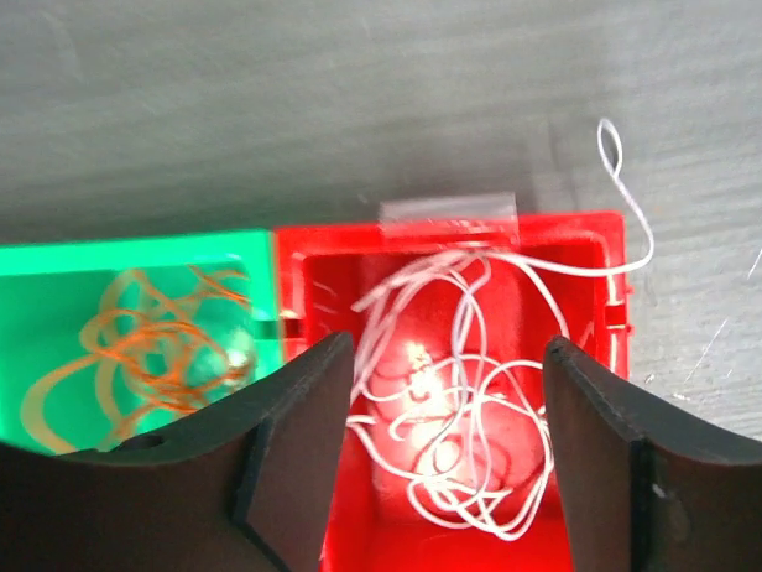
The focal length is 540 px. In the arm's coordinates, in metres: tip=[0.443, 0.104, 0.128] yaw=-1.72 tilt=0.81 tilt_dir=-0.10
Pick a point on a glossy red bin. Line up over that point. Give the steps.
Glossy red bin: pixel (379, 519)
Going straight down, the gripper lands at: (459, 304)
Gap right in the image ~ -0.042 m
Gap up in the image ~ -0.111 m
Image right, in the arm's axes = (cos(yaw), sin(yaw)) = (cos(-1.72), sin(-1.72)) = (-0.149, -0.989)
Image up, in the arm's axes = (-sin(yaw), cos(yaw)) = (0.989, -0.149)
Move = gap right * image right + gap up * image up = -0.042 * (-0.149, -0.989) + (-0.111) * (0.989, -0.149) = (-0.104, 0.058) m
Target = tip + move = (0.443, 0.104) + (-0.104, 0.058) = (0.339, 0.162) m
Length of the move = sqrt((-0.104)**2 + 0.058**2) = 0.119 m
Lined up before the move (within 0.02 m)? 0.119 >= 0.02, so no
